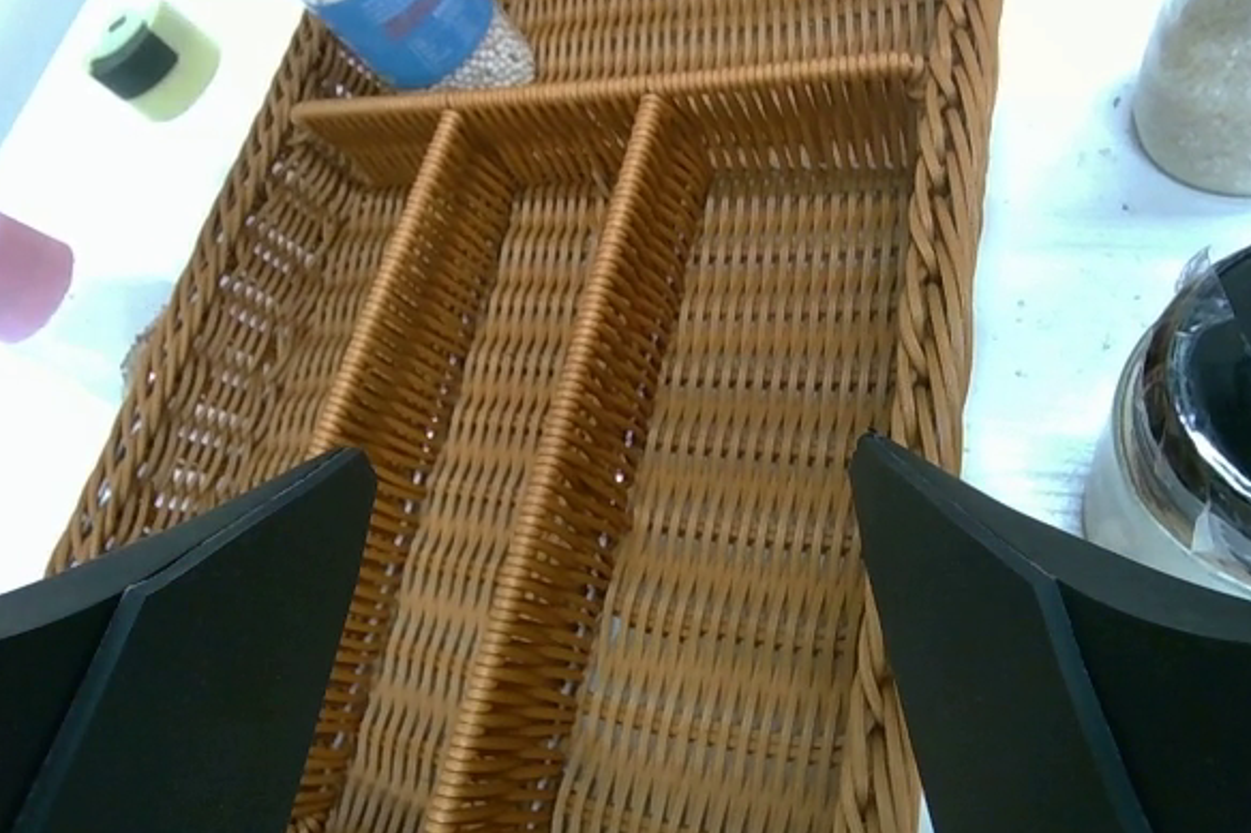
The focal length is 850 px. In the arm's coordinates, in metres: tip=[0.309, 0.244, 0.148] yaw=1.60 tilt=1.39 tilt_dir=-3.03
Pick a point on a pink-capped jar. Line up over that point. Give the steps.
Pink-capped jar: at (3, 270)
Going straight down, the gripper lands at: (787, 594)
Gap right in the image: about -0.267 m
Gap up in the image: about 0.129 m
Image right, in the arm's axes = (cos(yaw), sin(yaw)) = (cos(1.60), sin(1.60)) = (-0.029, 1.000)
Image up, in the arm's axes = (-sin(yaw), cos(yaw)) = (-1.000, -0.029)
Move = gap right * image right + gap up * image up = -0.267 * (-0.029, 1.000) + 0.129 * (-1.000, -0.029) = (-0.121, -0.271) m
Goal = tip + move = (0.309, 0.244) + (-0.121, -0.271) = (0.188, -0.027) m
Distance to move = sqrt((-0.121)^2 + (-0.271)^2) = 0.297 m
Already lined up (within 0.02 m)? 0.297 >= 0.02, so no
